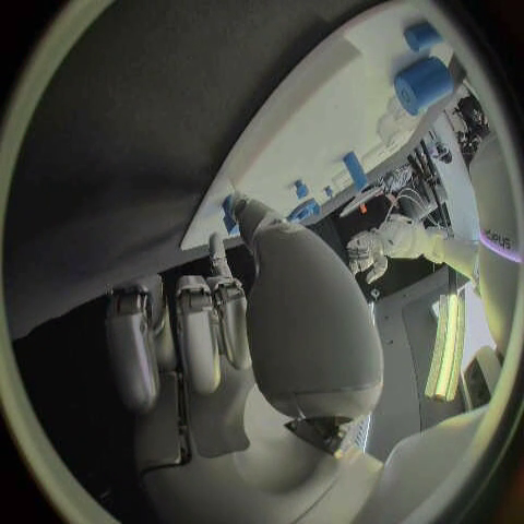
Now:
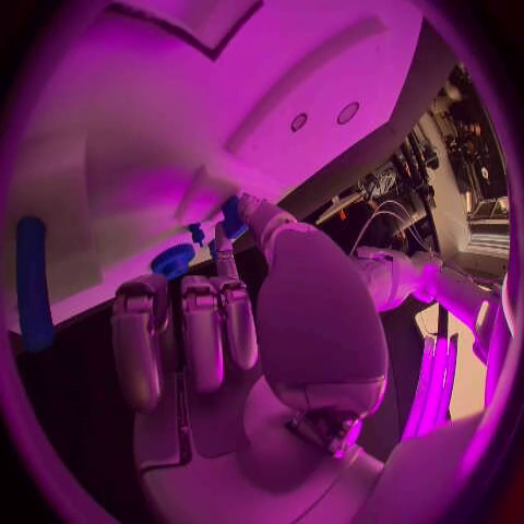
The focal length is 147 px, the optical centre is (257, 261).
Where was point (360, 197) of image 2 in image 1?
[380, 190]
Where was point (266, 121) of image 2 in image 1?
[375, 153]
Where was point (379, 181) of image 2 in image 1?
[397, 176]
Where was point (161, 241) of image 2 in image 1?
[315, 191]
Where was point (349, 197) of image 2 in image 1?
[370, 191]
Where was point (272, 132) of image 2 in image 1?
[373, 155]
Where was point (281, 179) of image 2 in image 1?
hidden
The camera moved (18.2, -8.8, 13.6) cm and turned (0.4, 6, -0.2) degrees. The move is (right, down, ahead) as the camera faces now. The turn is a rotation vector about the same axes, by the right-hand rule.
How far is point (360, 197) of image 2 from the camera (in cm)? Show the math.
In image 1: (380, 190)
Lens distortion: too large to triangulate
Depth by eye: about 113.4 cm
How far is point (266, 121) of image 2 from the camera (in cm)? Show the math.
In image 1: (375, 153)
Lens distortion: too large to triangulate
Depth by eye: about 6.8 cm
